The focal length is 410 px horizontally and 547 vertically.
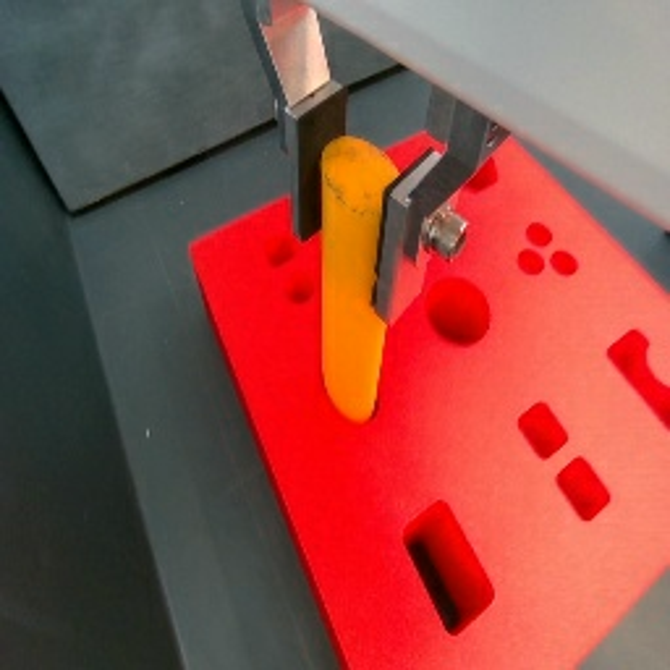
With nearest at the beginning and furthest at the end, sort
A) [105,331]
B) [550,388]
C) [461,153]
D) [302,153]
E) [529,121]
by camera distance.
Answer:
[529,121] → [461,153] → [302,153] → [550,388] → [105,331]

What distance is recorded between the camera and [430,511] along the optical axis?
185 millimetres

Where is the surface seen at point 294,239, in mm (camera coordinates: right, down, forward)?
(-20, -45, 251)

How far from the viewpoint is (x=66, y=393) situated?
219 mm

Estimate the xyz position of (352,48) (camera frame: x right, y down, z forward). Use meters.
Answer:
(0.024, -0.211, 0.395)

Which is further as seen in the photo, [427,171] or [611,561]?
[611,561]

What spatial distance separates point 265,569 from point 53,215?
0.26 metres

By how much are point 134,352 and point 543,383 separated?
24.9 cm

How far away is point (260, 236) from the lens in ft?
0.82

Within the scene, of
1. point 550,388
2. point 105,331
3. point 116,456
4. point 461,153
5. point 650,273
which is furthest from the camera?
point 650,273

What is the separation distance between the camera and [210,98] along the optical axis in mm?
354

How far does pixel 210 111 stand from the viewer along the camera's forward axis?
356 millimetres

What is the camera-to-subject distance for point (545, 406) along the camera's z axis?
20.3 centimetres

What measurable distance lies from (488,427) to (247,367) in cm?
12.1

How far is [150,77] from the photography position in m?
0.34

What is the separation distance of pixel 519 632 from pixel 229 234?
21.3 cm

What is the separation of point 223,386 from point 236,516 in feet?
0.21

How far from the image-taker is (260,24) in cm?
11.7

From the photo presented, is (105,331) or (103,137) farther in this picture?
(103,137)

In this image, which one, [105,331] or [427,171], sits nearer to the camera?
[427,171]

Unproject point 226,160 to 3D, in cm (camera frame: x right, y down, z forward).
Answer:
(-8.9, -11.8, 36.2)

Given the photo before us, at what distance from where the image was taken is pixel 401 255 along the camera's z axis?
0.388 ft

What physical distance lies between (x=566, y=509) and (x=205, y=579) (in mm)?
177
